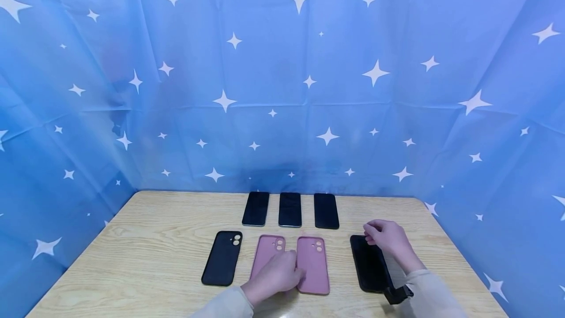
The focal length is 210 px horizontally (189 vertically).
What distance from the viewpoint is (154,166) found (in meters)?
0.68

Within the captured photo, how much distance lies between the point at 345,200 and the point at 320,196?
8.3 centimetres

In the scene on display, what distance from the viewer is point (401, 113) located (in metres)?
0.54

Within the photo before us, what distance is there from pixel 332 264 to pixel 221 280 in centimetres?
26.9

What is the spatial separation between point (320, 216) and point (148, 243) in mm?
491

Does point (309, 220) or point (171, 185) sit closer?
point (309, 220)

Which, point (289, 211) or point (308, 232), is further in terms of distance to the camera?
point (289, 211)

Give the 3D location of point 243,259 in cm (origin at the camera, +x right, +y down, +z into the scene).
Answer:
(-8.5, 28.4, 53.1)

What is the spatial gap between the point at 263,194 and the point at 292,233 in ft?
0.61

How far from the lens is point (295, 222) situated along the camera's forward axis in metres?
0.62

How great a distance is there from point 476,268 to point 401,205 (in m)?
0.23

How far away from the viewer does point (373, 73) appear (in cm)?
49.9

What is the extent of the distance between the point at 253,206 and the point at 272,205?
6.4 cm

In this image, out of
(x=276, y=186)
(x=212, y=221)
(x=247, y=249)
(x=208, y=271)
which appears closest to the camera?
(x=208, y=271)

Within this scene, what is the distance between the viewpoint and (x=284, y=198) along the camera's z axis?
2.318ft

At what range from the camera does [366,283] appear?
19.06 inches

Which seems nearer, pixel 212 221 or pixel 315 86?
pixel 315 86

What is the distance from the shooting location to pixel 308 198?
2.314ft

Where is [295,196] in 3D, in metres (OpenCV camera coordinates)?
(0.065, 0.141, 0.710)

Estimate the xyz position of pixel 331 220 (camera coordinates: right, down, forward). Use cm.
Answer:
(16.4, 20.3, 62.4)

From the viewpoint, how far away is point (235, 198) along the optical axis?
70.9 cm

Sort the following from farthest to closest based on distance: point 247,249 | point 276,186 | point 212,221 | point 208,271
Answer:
point 276,186 > point 212,221 > point 247,249 > point 208,271

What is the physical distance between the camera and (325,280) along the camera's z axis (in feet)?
1.59
